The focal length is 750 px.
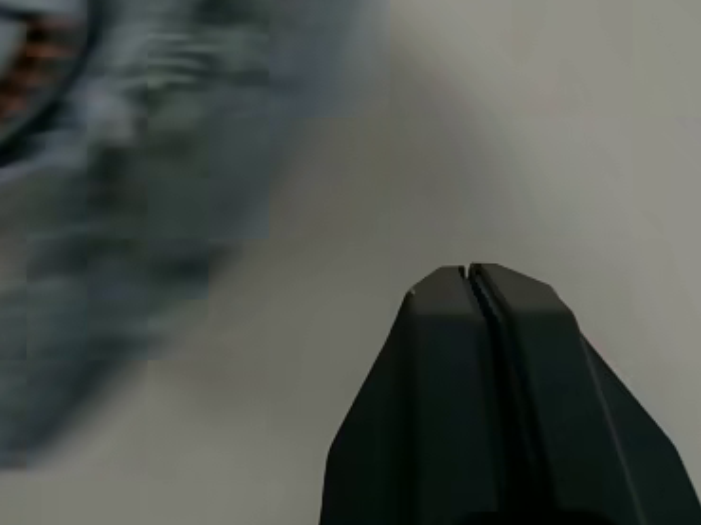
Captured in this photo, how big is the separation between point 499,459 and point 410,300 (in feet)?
0.067

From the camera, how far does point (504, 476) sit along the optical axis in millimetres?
64

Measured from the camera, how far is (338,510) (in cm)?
6.3

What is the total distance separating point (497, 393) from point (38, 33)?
97 mm

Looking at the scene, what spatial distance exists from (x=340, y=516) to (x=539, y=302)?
0.030 meters

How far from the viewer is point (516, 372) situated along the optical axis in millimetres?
70

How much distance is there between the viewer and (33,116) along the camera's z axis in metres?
0.120

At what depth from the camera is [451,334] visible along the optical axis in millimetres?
73

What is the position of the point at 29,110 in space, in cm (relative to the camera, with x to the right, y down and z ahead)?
(-5.2, -2.4, 12.0)

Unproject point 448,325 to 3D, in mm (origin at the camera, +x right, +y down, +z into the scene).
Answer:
(10, 6, 74)

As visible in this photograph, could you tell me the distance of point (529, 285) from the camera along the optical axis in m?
0.083

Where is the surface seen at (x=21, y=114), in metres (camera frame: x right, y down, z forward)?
(-0.053, -0.024, 0.120)

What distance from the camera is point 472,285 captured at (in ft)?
0.295

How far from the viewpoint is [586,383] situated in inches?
2.68

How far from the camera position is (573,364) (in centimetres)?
7.0
